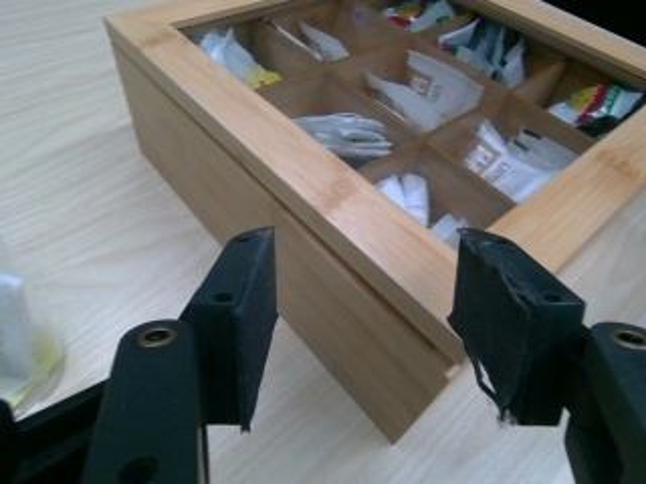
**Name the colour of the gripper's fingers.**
Black

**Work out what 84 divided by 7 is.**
84 divided by 7 is 12.

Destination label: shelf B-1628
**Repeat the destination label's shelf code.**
B-1628

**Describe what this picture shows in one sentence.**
A gripper with two black fingers is positioned at the corner of a wooden box divided into compartments holding small packets, on a light wood-grain surface.

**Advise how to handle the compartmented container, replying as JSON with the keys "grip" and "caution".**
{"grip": "Hold it firmly by opposite sides and keep it level", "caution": "Avoid tipping it, as the loose contents could spill out"}

**How far is pixel (79, 245) from me, looking through this camera (inches)? Tell me briefly.**
The range from the camera to pixel (79, 245) is 9.3 in.

**Find the depth of the wooden tea box at (378, 216). Answer in inches. Use a full sentence.**
From where the picture was taken, the wooden tea box at (378, 216) is about 5.6 in away.

